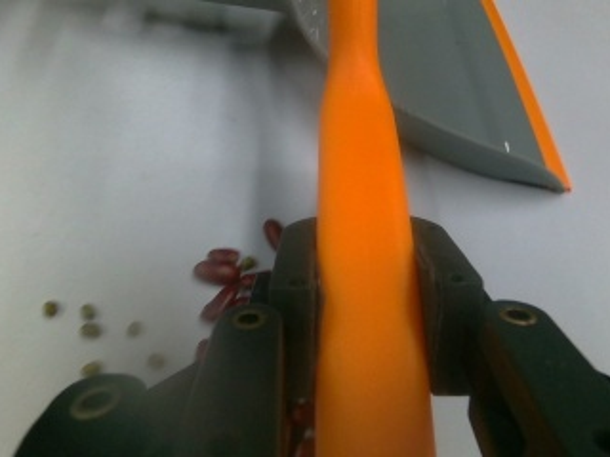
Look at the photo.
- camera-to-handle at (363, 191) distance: 9.1 cm
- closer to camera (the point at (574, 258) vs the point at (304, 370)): the point at (304, 370)
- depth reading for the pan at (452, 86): 23.0 cm
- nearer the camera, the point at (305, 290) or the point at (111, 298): the point at (305, 290)
